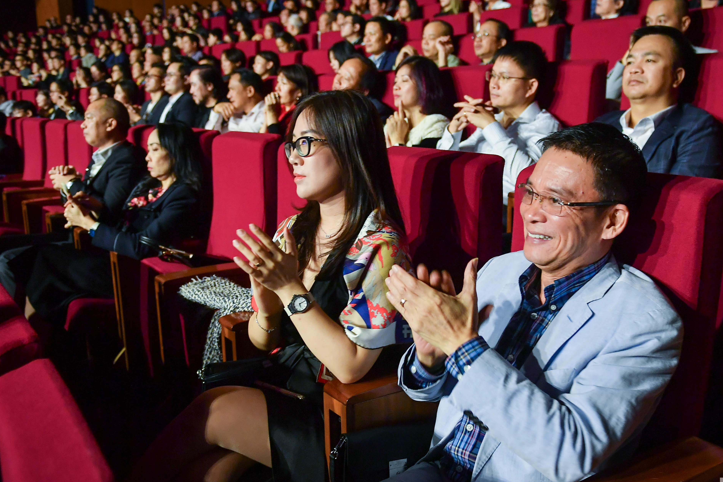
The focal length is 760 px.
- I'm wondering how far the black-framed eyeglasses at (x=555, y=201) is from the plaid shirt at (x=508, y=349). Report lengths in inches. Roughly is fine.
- About 10 inches
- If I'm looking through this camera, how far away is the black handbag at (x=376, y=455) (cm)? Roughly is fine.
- About 130 centimeters
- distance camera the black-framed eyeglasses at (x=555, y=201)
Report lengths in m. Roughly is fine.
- About 1.17 meters
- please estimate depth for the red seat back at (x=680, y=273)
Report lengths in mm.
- About 1179 millimeters
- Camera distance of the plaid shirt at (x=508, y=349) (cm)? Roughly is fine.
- About 122 centimeters
